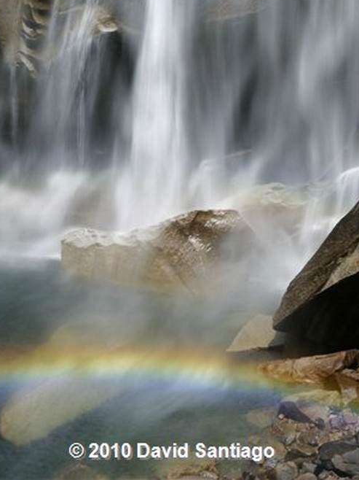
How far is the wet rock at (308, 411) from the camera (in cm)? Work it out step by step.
Opposite edges: (280, 401), (331, 412)
True size ≈ 34.0 cm
Size in pixels = √((331 − 280)² + (412 − 401)²) = 52 px
Focal length ≈ 880 px
Depth = focal length × true size / size in pixels = 880 × 34.0 / 52 = 575.4 cm
